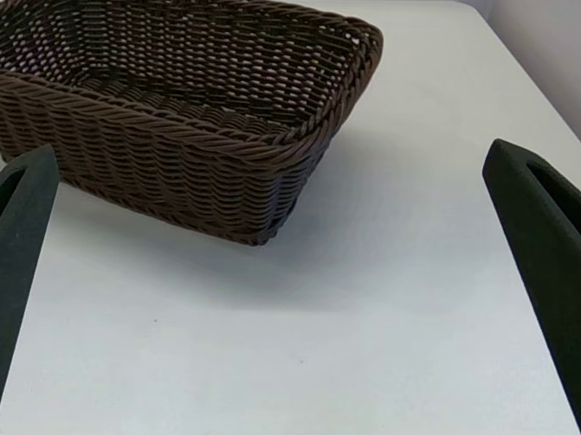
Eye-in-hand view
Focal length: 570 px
Query: Given the surface at <436, 333> and the surface at <277, 33>, return the one farther from the camera. Use a full sentence.
Result: As for the surface at <436, 333> and the surface at <277, 33>, the farther away is the surface at <277, 33>.
Query: How far away from the viewer does the surface at <285, 427> sit? Report lengths in centimeters. A rough figure will do. Use a full sentence.
Result: In this image, the depth of the surface at <285, 427> is roughly 27 cm.
Query: For this photo, is the surface at <326, 277> or the surface at <132, 343> closer to the camera? Use a full sentence.
Result: Depth-wise, of the surface at <326, 277> and the surface at <132, 343>, the nearer is the surface at <132, 343>.
Query: Looking at this photo, what's the depth of the surface at <84, 252>? Report lengths in centimeters. A rough figure will do. Use a full sentence.
Result: The estimated depth of the surface at <84, 252> from the camera is 34 cm.
Query: Distance between the surface at <436, 333> and the surface at <326, 277> please
Report lengths in centimeters. A rough figure will do. Use a full sentence.
Result: The straight-line distance between the surface at <436, 333> and the surface at <326, 277> is 7 cm.
Query: From this vantage point, how far off is the surface at <138, 252>? Report lengths in centimeters. A rough figure will do. Use a full sentence.
Result: The distance between the camera and the surface at <138, 252> comes out to 35 cm.
Query: How far apart, point to point, are the surface at <84, 252> and the surface at <138, 252>? Report lengths in centimeters. A rough figure will do. Use a full sentence.
Result: Taking depth into account, the surface at <84, 252> and the surface at <138, 252> are 3 cm apart.
